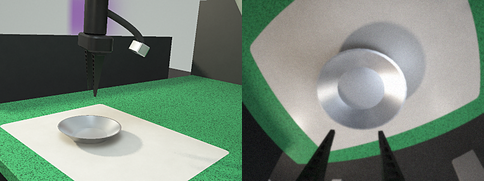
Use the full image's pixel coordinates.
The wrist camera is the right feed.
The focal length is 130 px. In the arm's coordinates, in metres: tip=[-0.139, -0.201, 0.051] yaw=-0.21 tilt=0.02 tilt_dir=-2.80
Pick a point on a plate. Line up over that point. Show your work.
Plate: pixel (360, 89)
Spot straight below the gripper: (361, 89)
Offset right in the picture ≈ -0.001 m
Offset up in the picture ≈ 0.000 m
Picture right, in the arm's axes = (cos(yaw), sin(yaw)) = (cos(-0.21), sin(-0.21)) = (0.978, -0.208)
Picture up, in the arm's axes = (-sin(yaw), cos(yaw)) = (0.208, 0.978)
Move = offset right × picture right + offset up × picture up = -0.001 × (0.978, -0.208) + 0.000 × (0.208, 0.978) = (-0.001, 0.000) m
Target = tip + move = (-0.139, -0.201) + (-0.001, 0.000) = (-0.140, -0.201) m
Length of the move = √((-0.001)² + 0.000²) = 0.001 m
Lined up to begin with (within 0.02 m)? 0.001 < 0.02, so yes
